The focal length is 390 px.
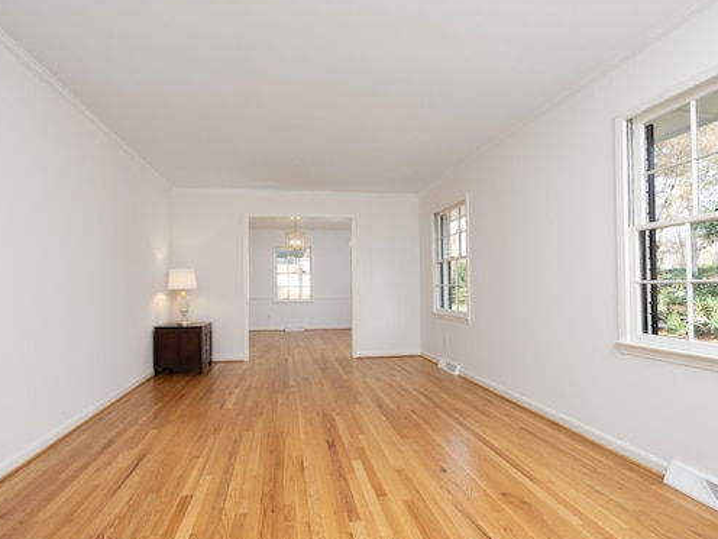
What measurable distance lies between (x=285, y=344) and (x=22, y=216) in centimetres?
550

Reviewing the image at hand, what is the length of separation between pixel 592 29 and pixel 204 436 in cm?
352

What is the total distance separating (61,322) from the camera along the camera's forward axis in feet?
8.68

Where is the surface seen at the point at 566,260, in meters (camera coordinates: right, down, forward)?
(1.55, -0.07, 3.13)

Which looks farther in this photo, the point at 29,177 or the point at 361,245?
the point at 361,245

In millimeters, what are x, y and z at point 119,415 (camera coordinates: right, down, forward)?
(-2028, 1228, 3112)

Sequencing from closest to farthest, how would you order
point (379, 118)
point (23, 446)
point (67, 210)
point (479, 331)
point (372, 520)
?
point (372, 520), point (23, 446), point (67, 210), point (379, 118), point (479, 331)

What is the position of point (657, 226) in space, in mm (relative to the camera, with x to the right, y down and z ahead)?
(1757, -249, 2509)

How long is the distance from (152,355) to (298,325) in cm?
531

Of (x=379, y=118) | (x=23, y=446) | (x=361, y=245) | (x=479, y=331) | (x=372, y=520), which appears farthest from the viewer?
(x=361, y=245)

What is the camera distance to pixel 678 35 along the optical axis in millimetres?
2333

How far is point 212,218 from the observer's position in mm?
5496

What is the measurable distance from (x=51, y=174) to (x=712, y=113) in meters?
4.01

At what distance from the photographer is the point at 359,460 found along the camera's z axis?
238 cm

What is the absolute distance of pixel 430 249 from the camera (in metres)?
5.77

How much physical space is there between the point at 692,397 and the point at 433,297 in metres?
3.54

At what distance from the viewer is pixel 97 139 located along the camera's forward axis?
10.6 ft

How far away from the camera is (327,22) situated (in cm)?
216

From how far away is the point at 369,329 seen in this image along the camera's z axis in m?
6.00

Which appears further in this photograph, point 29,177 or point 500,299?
point 500,299

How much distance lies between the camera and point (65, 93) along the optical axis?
8.88ft

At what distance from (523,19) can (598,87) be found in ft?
3.20
